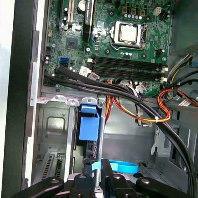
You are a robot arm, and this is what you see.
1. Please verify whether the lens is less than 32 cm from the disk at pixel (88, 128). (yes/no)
yes
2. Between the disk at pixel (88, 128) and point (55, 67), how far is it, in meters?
around 0.158 m
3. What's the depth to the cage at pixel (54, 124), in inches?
around 12.8 in
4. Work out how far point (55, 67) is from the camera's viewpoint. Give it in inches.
around 11.5 in
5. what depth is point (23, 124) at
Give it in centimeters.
around 15.4 cm
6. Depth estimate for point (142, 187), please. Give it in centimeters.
around 10.1 cm
